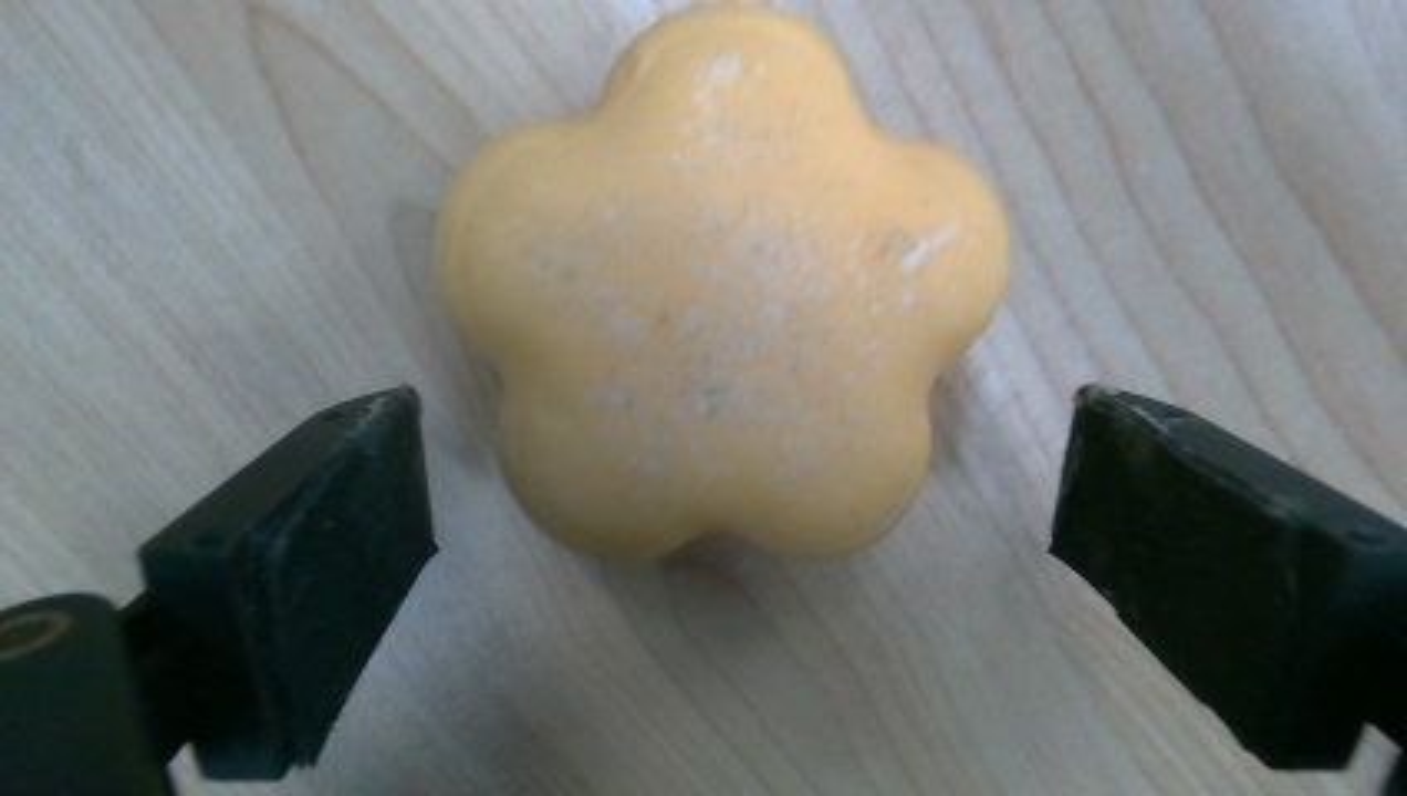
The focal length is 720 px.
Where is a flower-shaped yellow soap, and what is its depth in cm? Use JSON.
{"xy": [725, 257], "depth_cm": 7.3}
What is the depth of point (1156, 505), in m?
0.073
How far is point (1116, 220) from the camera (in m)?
0.110
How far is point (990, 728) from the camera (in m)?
0.125
